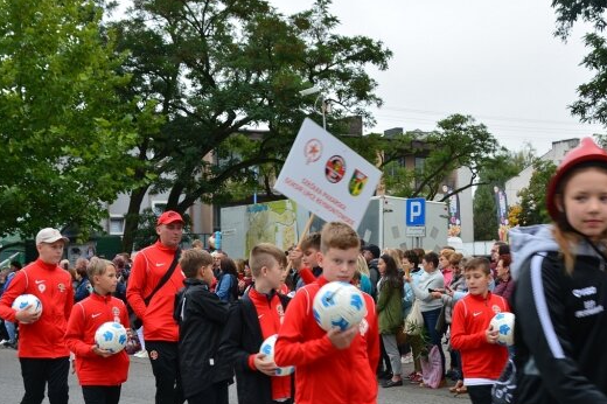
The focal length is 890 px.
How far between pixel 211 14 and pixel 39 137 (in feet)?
43.0

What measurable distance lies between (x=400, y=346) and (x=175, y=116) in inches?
972

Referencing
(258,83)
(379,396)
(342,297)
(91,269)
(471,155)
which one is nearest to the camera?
(342,297)

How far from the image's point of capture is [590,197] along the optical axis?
9.30ft

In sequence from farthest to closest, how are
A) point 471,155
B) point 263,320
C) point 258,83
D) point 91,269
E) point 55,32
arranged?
point 471,155
point 258,83
point 55,32
point 91,269
point 263,320

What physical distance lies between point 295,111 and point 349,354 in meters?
30.4

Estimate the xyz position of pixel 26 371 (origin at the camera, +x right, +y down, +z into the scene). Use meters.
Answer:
(-2.31, 1.42, 7.51)

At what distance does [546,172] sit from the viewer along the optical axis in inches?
2494

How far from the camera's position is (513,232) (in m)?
3.13

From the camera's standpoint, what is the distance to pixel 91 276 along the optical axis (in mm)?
7078

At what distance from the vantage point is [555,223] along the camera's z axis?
114 inches

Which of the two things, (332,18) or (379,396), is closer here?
(379,396)

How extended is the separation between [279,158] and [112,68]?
338 inches

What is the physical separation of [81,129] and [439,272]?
16.7 meters

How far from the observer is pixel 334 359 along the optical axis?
13.8ft

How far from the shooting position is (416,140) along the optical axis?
4855 centimetres

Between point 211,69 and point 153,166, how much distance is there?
21.6 feet

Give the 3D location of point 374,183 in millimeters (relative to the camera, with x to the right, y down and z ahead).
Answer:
(596, -152, 7529)

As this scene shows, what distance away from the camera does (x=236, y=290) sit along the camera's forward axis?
1163 centimetres

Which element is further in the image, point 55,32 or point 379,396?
point 55,32

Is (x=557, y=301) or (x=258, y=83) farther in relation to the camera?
(x=258, y=83)

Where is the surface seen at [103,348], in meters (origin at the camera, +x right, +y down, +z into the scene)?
(-1.47, 1.08, 6.62)

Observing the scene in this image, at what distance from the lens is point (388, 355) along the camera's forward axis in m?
13.1
